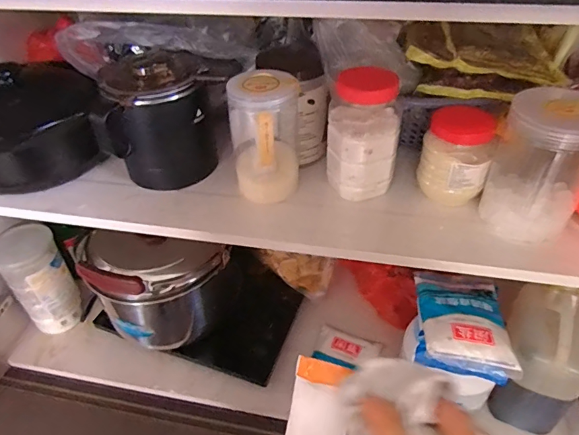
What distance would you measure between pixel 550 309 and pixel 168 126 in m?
0.58

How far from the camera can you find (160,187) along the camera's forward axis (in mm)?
584

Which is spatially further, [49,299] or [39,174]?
[49,299]

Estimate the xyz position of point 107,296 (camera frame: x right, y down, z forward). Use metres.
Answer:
(-0.274, 0.119, 0.646)

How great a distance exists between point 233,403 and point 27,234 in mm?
469

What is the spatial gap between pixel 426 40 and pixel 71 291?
733mm

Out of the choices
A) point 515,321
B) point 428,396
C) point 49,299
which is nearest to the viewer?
point 428,396

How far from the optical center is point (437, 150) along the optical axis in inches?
20.37

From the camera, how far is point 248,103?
19.55 inches

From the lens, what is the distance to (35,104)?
59.1 centimetres

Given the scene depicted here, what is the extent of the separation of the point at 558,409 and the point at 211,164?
1.987 ft

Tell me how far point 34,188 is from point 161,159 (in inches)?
7.40

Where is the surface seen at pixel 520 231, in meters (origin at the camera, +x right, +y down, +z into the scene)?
(0.263, 0.016, 0.494)

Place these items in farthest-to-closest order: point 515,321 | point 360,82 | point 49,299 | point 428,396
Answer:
point 49,299 → point 515,321 → point 360,82 → point 428,396

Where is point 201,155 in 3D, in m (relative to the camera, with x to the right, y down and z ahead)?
(-0.121, -0.085, 0.594)

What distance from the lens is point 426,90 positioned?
0.55 meters

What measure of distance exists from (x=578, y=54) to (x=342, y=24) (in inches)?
19.95

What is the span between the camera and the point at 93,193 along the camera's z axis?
0.64m

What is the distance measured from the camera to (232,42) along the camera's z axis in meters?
0.64

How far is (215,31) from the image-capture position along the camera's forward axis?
2.055ft

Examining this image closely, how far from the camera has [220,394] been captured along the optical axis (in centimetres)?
74.6

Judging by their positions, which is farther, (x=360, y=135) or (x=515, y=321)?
(x=515, y=321)

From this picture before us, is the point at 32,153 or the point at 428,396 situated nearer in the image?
the point at 428,396
